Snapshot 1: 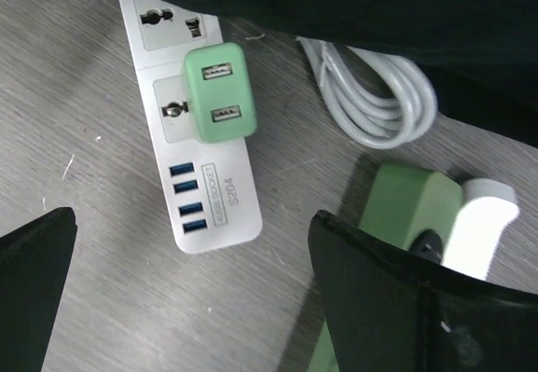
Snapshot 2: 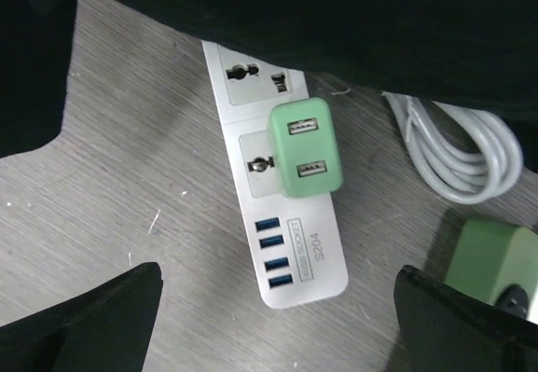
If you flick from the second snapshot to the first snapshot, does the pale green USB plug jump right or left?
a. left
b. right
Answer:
a
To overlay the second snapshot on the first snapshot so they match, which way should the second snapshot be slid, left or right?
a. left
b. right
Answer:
a
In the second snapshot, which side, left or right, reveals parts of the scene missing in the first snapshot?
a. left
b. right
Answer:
a
